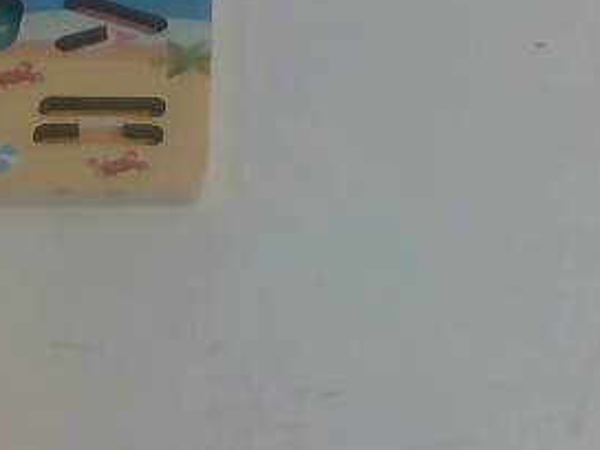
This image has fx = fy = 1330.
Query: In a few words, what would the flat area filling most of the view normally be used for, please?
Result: Resting things on
Query: Pixel (521, 43) further away than the bare worktop at (470, 294)? Write 1 for yes and 0 for no.
Result: 1
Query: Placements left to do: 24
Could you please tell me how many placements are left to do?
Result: There are 24 placements left to do.
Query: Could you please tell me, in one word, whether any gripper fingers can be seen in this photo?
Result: No
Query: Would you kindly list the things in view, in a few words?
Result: Slotted board with beach picture, pale surface
